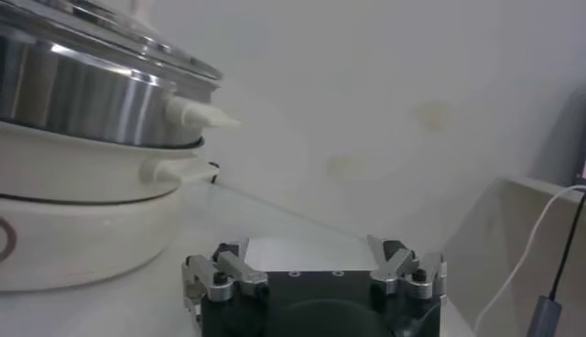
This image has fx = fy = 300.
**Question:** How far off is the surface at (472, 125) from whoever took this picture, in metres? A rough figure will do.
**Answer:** 0.64 meters

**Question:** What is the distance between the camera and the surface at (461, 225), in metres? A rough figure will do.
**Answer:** 0.67 meters

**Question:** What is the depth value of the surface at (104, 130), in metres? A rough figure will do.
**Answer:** 0.24 meters

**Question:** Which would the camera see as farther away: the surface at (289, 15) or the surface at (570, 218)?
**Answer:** the surface at (289, 15)

